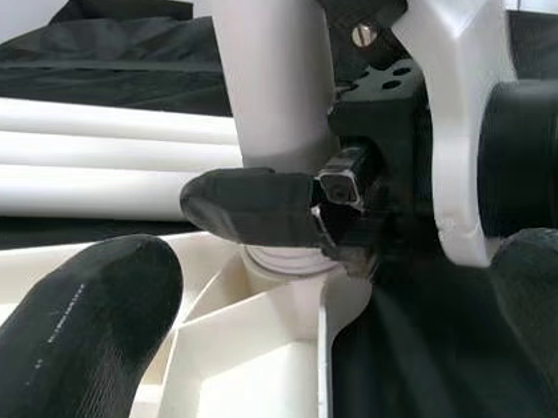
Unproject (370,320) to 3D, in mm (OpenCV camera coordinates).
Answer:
(38, 46, 221)

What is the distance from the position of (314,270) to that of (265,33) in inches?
3.31

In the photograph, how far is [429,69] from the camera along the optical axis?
12.2 centimetres

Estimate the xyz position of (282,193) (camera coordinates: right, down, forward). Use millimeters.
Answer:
(1, -4, 156)

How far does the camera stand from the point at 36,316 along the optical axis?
0.066 metres

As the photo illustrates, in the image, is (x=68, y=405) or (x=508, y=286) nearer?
(x=68, y=405)

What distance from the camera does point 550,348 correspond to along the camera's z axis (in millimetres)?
85

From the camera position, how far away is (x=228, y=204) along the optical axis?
17.0 centimetres

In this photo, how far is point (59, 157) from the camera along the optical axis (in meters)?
0.300

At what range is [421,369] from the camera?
199mm

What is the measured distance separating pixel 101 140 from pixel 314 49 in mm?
191

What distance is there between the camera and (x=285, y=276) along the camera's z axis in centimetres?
19.9

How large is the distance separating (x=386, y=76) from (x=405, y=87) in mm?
13

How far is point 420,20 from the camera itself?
117 millimetres

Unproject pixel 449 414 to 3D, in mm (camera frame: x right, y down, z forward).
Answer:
(59, 71, 184)

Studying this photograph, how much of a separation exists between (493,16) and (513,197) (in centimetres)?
4.4

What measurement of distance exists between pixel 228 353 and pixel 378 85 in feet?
0.368

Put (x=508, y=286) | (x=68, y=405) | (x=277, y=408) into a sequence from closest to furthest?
(x=68, y=405)
(x=508, y=286)
(x=277, y=408)

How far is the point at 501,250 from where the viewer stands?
0.099 meters

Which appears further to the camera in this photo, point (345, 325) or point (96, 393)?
point (345, 325)

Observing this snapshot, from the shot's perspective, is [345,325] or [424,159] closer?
[424,159]

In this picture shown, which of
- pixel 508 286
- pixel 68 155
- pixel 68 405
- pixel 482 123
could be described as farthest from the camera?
pixel 68 155
